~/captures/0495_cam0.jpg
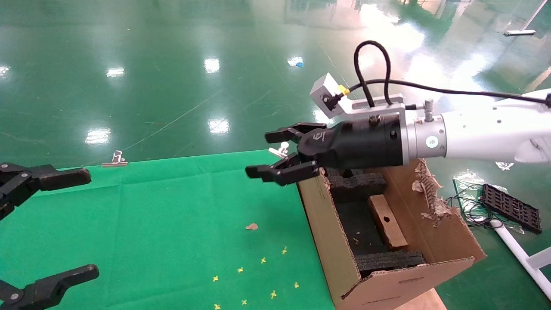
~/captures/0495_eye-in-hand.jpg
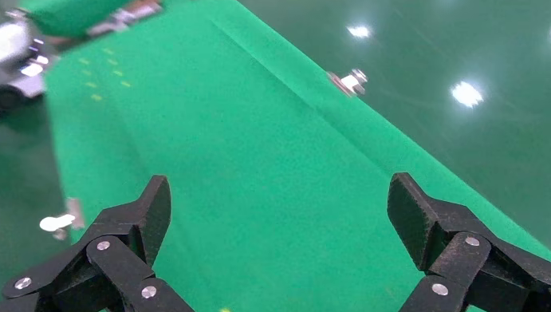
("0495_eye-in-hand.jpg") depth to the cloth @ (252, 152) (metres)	0.623
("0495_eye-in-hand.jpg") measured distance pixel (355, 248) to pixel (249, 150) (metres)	0.258
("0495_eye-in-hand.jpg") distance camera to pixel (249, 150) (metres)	0.629
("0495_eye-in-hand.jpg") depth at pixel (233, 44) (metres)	0.842
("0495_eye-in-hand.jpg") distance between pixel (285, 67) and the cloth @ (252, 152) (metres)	0.228
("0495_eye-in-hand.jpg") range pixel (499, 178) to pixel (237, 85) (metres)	0.504
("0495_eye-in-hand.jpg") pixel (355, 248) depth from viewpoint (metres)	0.479
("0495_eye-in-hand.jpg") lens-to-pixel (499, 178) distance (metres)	0.504
